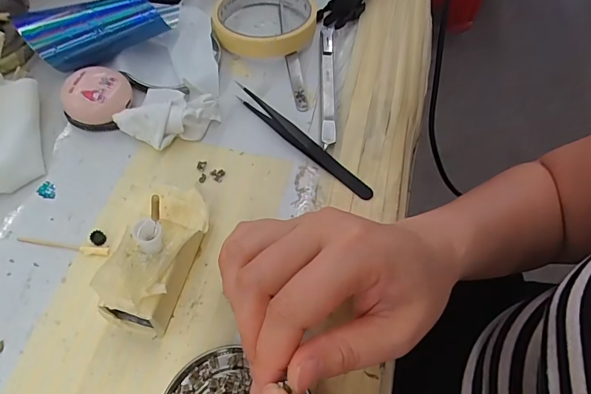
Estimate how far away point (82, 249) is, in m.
0.250
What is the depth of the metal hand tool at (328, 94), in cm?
32.1
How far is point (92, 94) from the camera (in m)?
0.284
